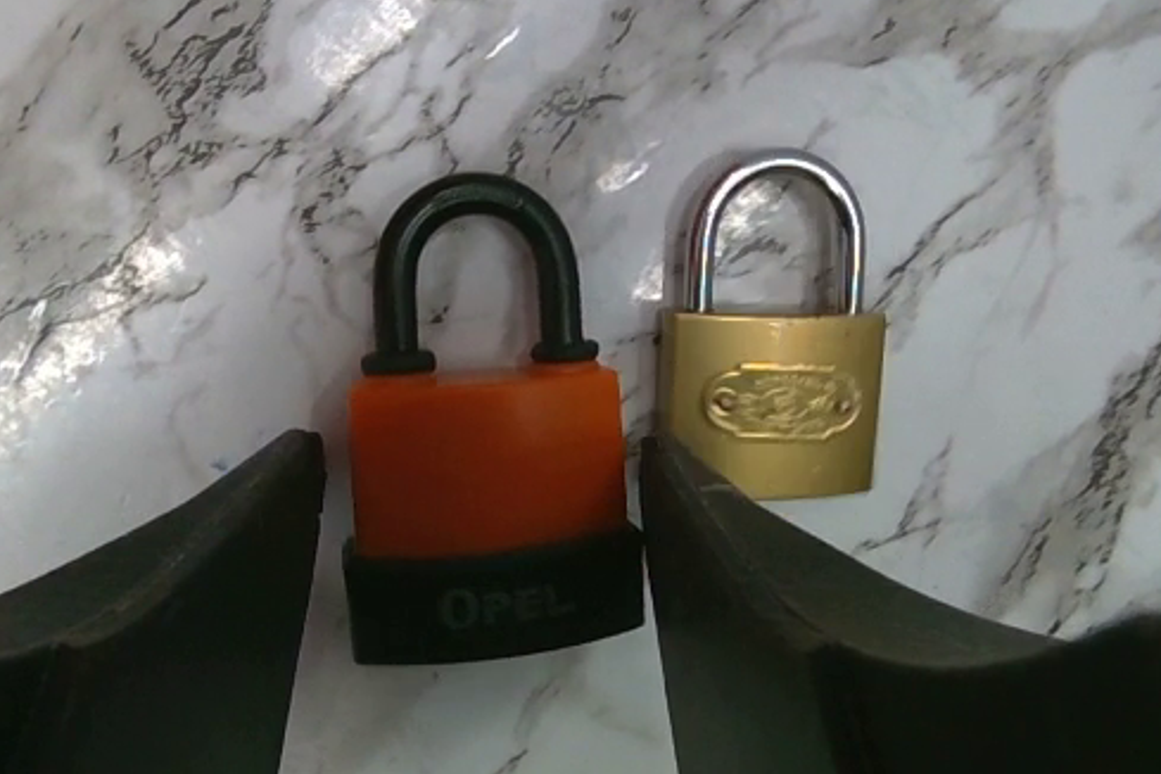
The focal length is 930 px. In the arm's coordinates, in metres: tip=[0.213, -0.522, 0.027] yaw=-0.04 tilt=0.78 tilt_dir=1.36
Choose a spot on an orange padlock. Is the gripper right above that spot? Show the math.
Orange padlock: pixel (478, 461)
Going straight down, the gripper lands at: (479, 451)
Offset right in the picture ≈ -0.001 m
Offset up in the picture ≈ 0.001 m
Picture right, in the arm's axes = (cos(yaw), sin(yaw)) = (cos(-0.04), sin(-0.04)) = (0.999, -0.040)
Picture up, in the arm's axes = (-sin(yaw), cos(yaw)) = (0.040, 0.999)
Move = offset right · picture right + offset up · picture up = -0.001 · (0.999, -0.040) + 0.001 · (0.040, 0.999) = (-0.001, 0.001) m
Target = tip + move = (0.213, -0.522) + (-0.001, 0.001) = (0.212, -0.521) m
Length of the move = √((-0.001)² + 0.001²) = 0.001 m
Lined up (within 0.02 m)? 0.001 < 0.02, so yes
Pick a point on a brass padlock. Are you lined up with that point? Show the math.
Brass padlock: pixel (770, 400)
Going straight down, the gripper lands at: (479, 451)
Offset right in the picture ≈ 0.049 m
Offset up in the picture ≈ 0.007 m
Picture right, in the arm's axes = (cos(yaw), sin(yaw)) = (cos(-0.04), sin(-0.04)) = (0.999, -0.040)
Picture up, in the arm's axes = (-sin(yaw), cos(yaw)) = (0.040, 0.999)
Move = offset right · picture right + offset up · picture up = 0.049 · (0.999, -0.040) + 0.007 · (0.040, 0.999) = (0.049, 0.005) m
Target = tip + move = (0.213, -0.522) + (0.049, 0.005) = (0.262, -0.517) m
Length of the move = √(0.049² + 0.005²) = 0.049 m
Lined up (within 0.02 m)? 0.049 ≥ 0.02, so no
